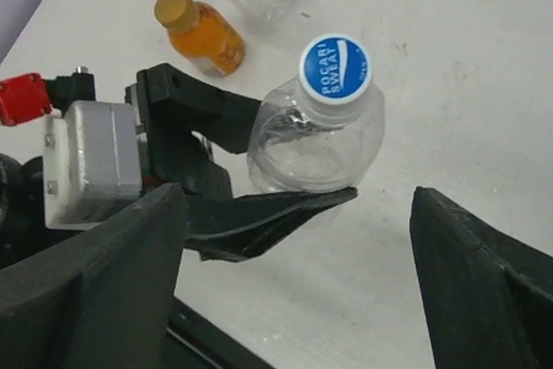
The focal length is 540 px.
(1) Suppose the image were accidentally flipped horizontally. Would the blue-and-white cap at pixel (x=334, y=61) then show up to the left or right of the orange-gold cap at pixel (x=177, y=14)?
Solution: Left
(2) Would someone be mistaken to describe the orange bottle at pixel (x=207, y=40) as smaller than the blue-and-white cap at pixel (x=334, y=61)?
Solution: Yes
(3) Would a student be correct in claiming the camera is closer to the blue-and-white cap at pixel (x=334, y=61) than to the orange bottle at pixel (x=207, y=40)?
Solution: Yes
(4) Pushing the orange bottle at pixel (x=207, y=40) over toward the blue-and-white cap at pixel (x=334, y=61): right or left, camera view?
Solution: Right
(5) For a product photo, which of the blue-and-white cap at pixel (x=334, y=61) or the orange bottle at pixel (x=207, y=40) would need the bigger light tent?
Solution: The orange bottle
